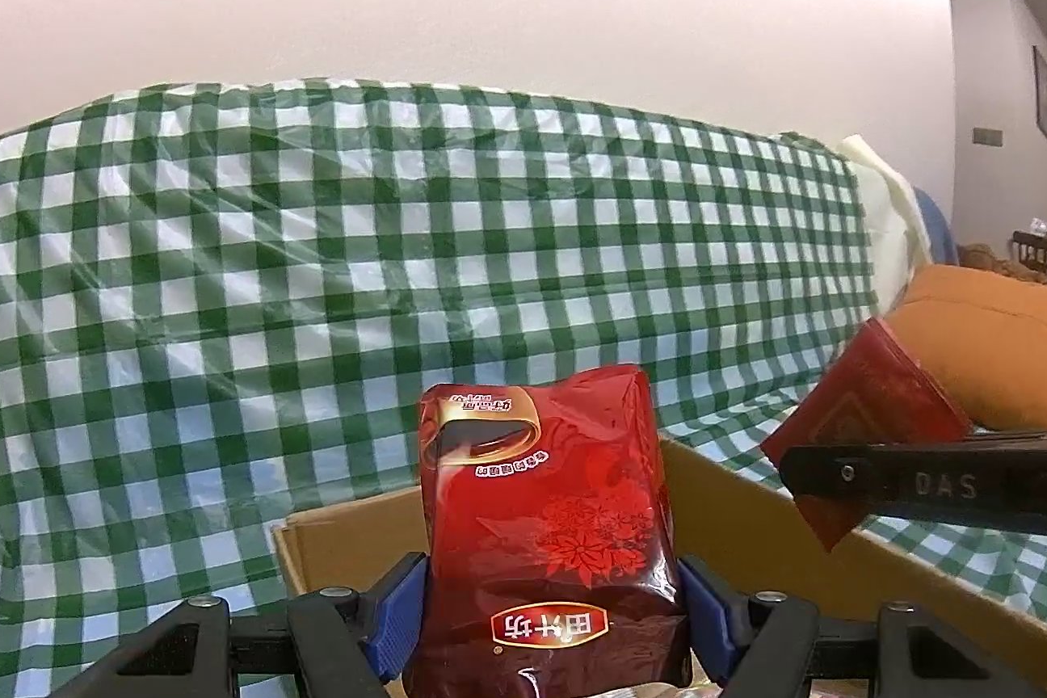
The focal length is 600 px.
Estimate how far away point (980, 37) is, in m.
1.907
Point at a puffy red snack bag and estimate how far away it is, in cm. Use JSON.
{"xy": [547, 527], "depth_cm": 13.8}
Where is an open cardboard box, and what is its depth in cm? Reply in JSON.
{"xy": [730, 483], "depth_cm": 39.3}
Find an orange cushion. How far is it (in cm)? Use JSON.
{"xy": [1008, 347], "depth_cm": 80.0}
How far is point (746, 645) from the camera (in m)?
0.091
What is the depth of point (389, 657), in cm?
9.8
